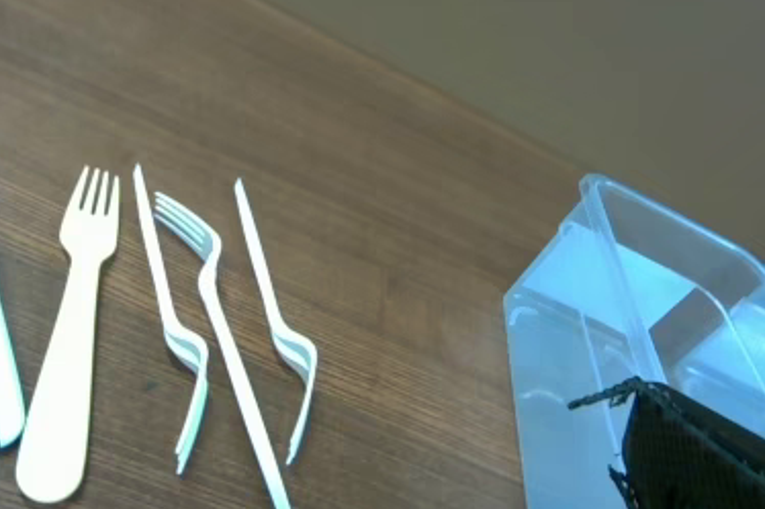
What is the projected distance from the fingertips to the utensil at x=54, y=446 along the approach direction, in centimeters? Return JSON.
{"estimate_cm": 9.7}

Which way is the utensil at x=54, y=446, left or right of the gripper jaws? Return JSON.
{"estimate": "left"}

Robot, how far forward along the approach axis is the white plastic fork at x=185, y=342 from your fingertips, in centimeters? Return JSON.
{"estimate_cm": 15.6}

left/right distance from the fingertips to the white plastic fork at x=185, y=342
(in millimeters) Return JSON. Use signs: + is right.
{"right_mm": -55}

